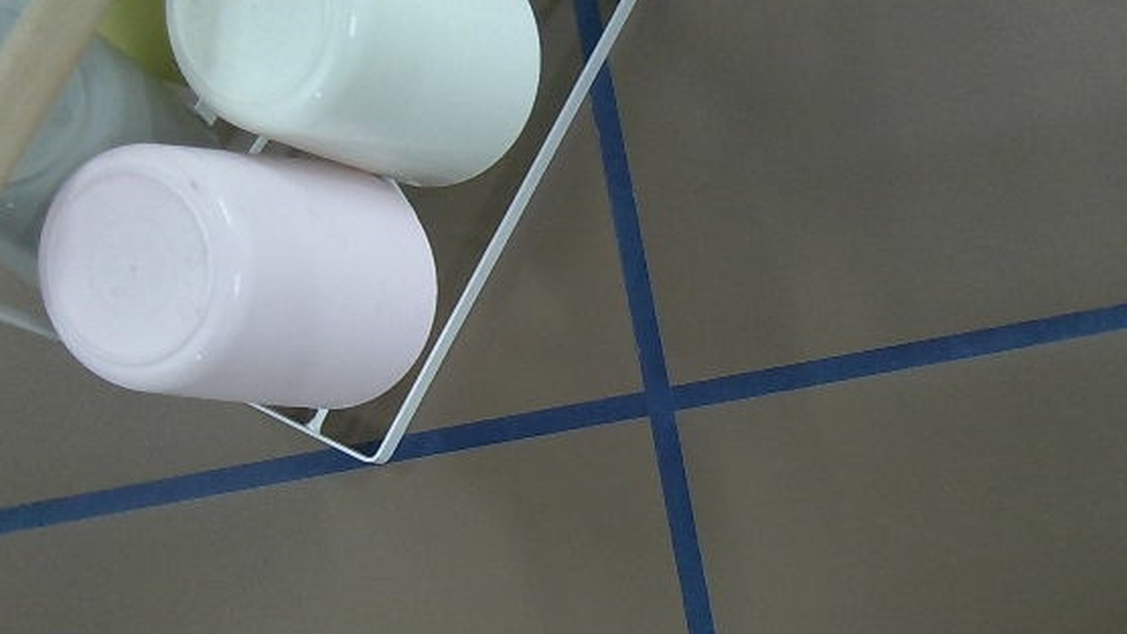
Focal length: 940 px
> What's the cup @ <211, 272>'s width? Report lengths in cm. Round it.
roughly 6 cm
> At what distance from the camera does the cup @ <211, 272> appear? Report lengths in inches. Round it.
9 in.
